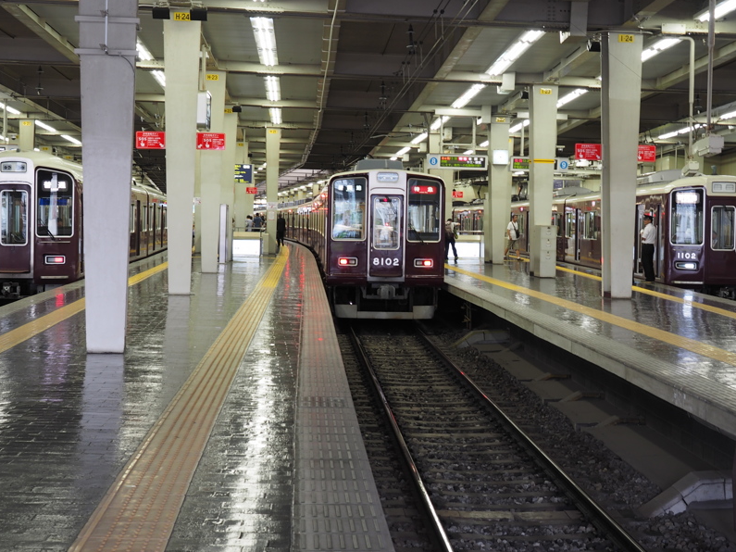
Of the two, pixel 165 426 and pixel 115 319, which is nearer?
pixel 165 426

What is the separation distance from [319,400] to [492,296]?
8013 millimetres

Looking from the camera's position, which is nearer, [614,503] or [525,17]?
[614,503]

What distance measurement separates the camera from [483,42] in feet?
61.6

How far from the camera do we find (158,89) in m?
27.6

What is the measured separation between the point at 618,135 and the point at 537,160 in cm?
629

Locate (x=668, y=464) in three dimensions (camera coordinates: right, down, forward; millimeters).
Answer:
(2985, 1866, 7925)

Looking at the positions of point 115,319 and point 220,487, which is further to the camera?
point 115,319

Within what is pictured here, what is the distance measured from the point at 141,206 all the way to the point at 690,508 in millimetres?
22504

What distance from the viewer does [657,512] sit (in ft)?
22.1

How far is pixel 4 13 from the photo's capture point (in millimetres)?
17872

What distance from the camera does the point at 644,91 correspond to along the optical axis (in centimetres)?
2251

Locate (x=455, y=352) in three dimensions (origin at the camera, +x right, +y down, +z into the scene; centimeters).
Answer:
(163, 141, 1483)

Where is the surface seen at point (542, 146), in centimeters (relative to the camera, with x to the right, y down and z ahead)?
(467, -345, 2110)

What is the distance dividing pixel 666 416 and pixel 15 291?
13.9m

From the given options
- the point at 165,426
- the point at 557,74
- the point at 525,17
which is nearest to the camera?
the point at 165,426

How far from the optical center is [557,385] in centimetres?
1151

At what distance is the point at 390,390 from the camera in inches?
454

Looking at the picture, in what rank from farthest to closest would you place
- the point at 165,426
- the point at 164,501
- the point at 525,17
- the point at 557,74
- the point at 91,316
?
the point at 557,74, the point at 525,17, the point at 91,316, the point at 165,426, the point at 164,501

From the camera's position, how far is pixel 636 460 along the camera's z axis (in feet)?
26.8

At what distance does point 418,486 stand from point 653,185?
49.1 feet

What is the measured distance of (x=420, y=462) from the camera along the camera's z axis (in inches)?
319

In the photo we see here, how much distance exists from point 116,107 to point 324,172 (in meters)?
52.8
